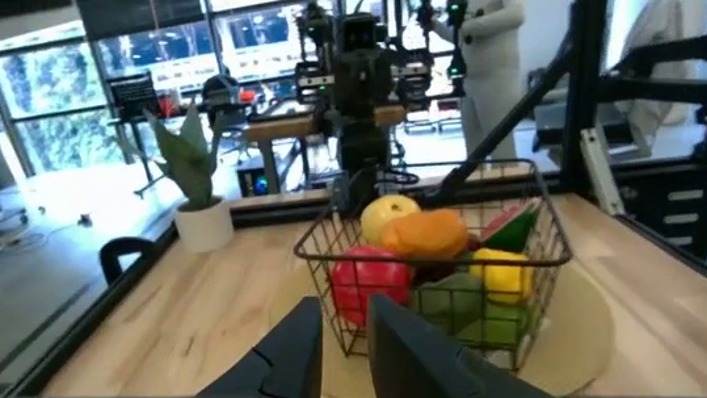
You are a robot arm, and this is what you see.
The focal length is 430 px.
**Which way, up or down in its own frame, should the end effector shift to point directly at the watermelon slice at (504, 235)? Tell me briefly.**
You'd move down.

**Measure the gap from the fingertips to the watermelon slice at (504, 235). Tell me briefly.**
I'd put it at 38.4 centimeters.

